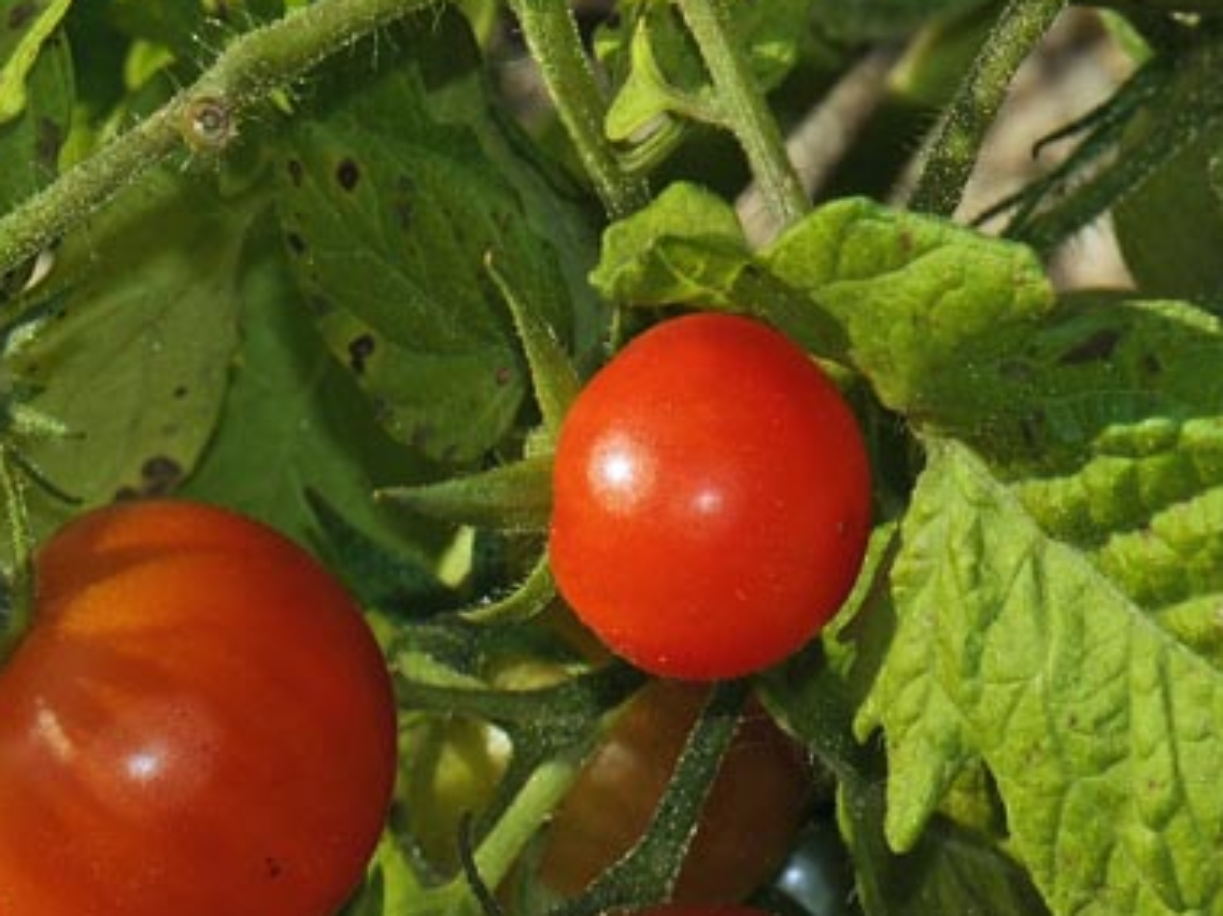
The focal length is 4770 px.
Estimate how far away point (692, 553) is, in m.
0.249
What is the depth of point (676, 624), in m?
0.252
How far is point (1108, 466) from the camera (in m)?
0.255
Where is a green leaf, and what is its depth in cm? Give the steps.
Location: (427, 243)
Edge pixels: (379, 43), (485, 453)
Apparent span = √((485 - 379)² + (453 - 43)²) = 423 px
Real span ≈ 2.6 cm
Depth = focal length · real span / apparent span = 4770 · 2.6 / 423 = 29.3 cm
